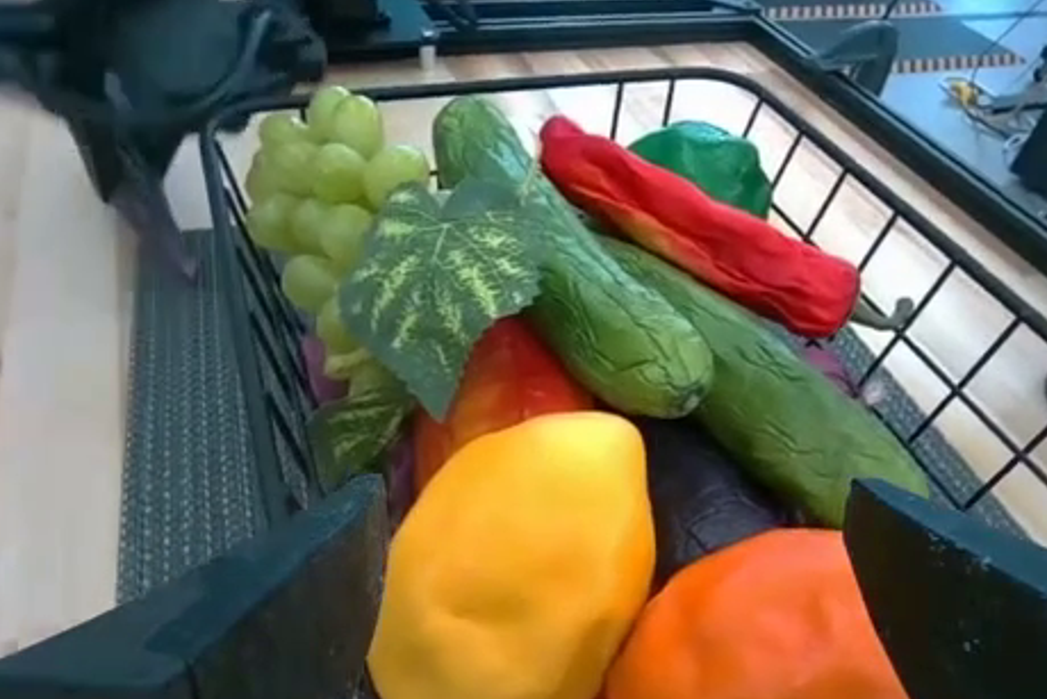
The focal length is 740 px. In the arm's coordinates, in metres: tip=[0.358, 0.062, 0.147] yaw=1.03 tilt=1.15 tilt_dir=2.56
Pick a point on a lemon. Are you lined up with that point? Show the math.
Lemon: pixel (522, 565)
Going straight down, the gripper lands at: (595, 638)
Error right in the image ≈ -0.015 m
Error up in the image ≈ 0.010 m
Image right, in the arm's axes = (cos(yaw), sin(yaw)) = (cos(1.03), sin(1.03)) = (0.515, 0.857)
Image up, in the arm's axes = (-sin(yaw), cos(yaw)) = (-0.857, 0.515)
Move = error right × image right + error up × image up = -0.015 × (0.515, 0.857) + 0.010 × (-0.857, 0.515) = (-0.016, -0.008) m
New position = tip + move = (0.358, 0.062) + (-0.016, -0.008) = (0.342, 0.054) m
Length of the move = √((-0.016)² + (-0.008)²) = 0.018 m
Lined up (within 0.02 m)? 0.018 < 0.02, so yes
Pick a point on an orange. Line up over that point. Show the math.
Orange: pixel (759, 656)
Going straight down, the gripper lands at: (595, 638)
Error right in the image ≈ 0.025 m
Error up in the image ≈ -0.009 m
Image right, in the arm's axes = (cos(yaw), sin(yaw)) = (cos(1.03), sin(1.03)) = (0.515, 0.857)
Image up, in the arm's axes = (-sin(yaw), cos(yaw)) = (-0.857, 0.515)
Move = error right × image right + error up × image up = 0.025 × (0.515, 0.857) + (-0.009) × (-0.857, 0.515) = (0.021, 0.017) m
New position = tip + move = (0.358, 0.062) + (0.021, 0.017) = (0.379, 0.079) m
Length of the move = √(0.021² + 0.017²) = 0.027 m
Lined up before the move (within 0.02 m)? 0.027 ≥ 0.02, so no
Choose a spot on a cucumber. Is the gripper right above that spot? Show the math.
Cucumber: pixel (588, 306)
Going straight down, the gripper lands at: (595, 638)
Error right in the image ≈ 0.000 m
Error up in the image ≈ 0.092 m
Image right, in the arm's axes = (cos(yaw), sin(yaw)) = (cos(1.03), sin(1.03)) = (0.515, 0.857)
Image up, in the arm's axes = (-sin(yaw), cos(yaw)) = (-0.857, 0.515)
Move = error right × image right + error up × image up = 0.000 × (0.515, 0.857) + 0.092 × (-0.857, 0.515) = (-0.079, 0.047) m
New position = tip + move = (0.358, 0.062) + (-0.079, 0.047) = (0.279, 0.109) m
Length of the move = √((-0.079)² + 0.047²) = 0.092 m
Lined up (within 0.02 m)? 0.092 ≥ 0.02, so no
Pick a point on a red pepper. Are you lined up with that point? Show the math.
Red pepper: pixel (702, 226)
Going straight down, the gripper lands at: (595, 638)
Error right in the image ≈ 0.041 m
Error up in the image ≈ 0.149 m
Image right, in the arm's axes = (cos(yaw), sin(yaw)) = (cos(1.03), sin(1.03)) = (0.515, 0.857)
Image up, in the arm's axes = (-sin(yaw), cos(yaw)) = (-0.857, 0.515)
Move = error right × image right + error up × image up = 0.041 × (0.515, 0.857) + 0.149 × (-0.857, 0.515) = (-0.107, 0.112) m
New position = tip + move = (0.358, 0.062) + (-0.107, 0.112) = (0.251, 0.174) m
Length of the move = √((-0.107)² + 0.112²) = 0.155 m
Lined up (within 0.02 m)? 0.155 ≥ 0.02, so no
